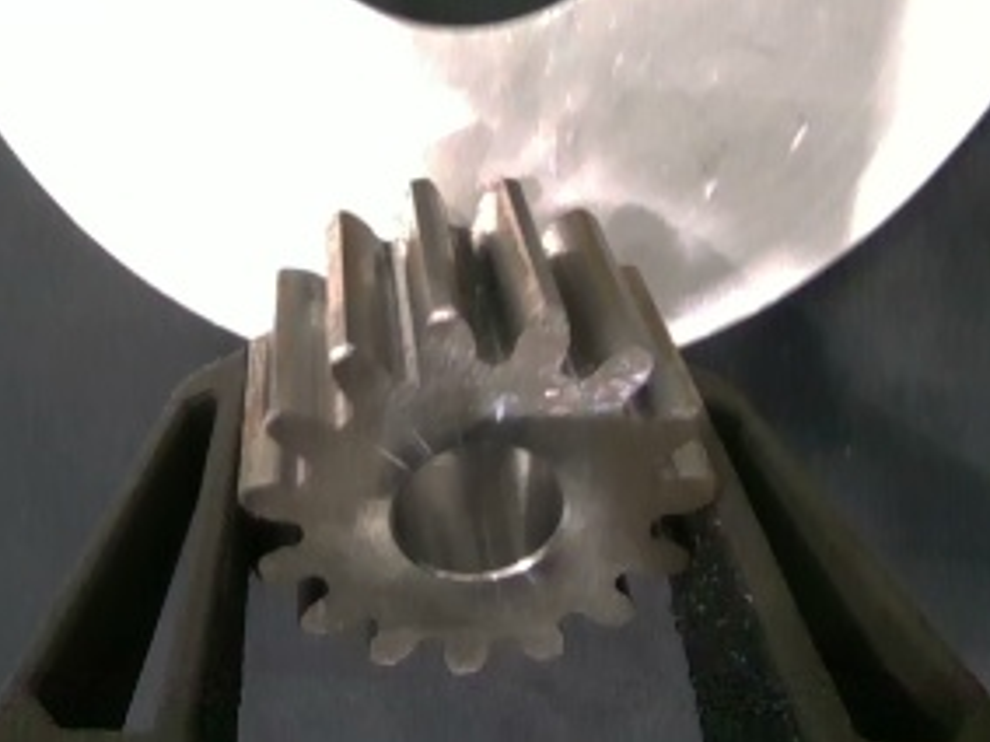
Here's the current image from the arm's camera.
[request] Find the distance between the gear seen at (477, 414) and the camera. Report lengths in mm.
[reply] 95 mm
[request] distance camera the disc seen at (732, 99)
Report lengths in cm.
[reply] 13.7 cm
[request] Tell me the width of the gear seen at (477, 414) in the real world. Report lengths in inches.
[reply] 1.5 in
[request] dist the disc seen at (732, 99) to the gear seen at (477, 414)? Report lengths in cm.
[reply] 6.7 cm
